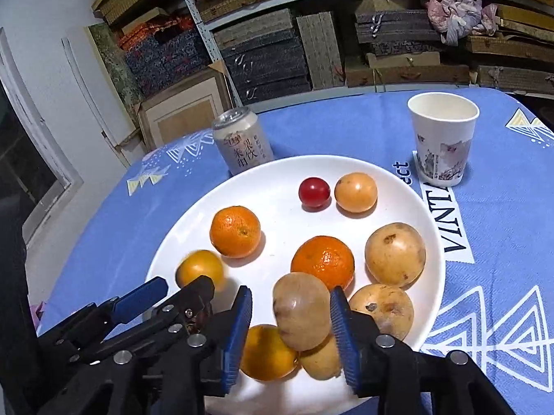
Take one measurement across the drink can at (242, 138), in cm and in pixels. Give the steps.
Physical span ≈ 6.0 cm
Edges: (218, 149), (262, 130)
Apparent span = √((262 − 218)² + (149 − 130)²) = 48 px
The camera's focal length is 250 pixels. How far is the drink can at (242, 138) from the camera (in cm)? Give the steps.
Distance = focal length × physical span ÷ apparent span = 250 × 6.0 ÷ 48 = 31.2 cm
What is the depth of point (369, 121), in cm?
34.9
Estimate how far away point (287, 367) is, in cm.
13.9
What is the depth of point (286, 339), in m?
0.131
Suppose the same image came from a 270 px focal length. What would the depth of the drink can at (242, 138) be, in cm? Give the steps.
Distance = focal length × physical span ÷ apparent span = 270 × 6.0 ÷ 48 = 33.8 cm
